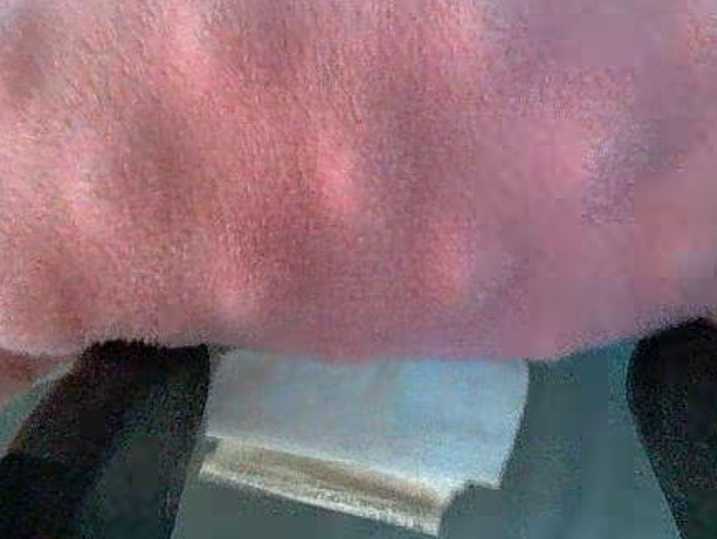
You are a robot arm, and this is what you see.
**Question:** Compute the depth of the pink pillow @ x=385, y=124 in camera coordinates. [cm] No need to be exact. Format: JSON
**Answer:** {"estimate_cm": 6}

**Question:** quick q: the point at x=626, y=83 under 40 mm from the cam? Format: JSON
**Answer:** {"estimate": false}

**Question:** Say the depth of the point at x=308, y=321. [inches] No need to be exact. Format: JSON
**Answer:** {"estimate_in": 3}

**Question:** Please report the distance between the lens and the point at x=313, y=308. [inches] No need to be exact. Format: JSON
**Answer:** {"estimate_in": 3}

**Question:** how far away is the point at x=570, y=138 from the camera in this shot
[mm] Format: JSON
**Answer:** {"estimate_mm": 65}

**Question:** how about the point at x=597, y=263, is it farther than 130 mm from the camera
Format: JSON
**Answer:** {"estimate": false}

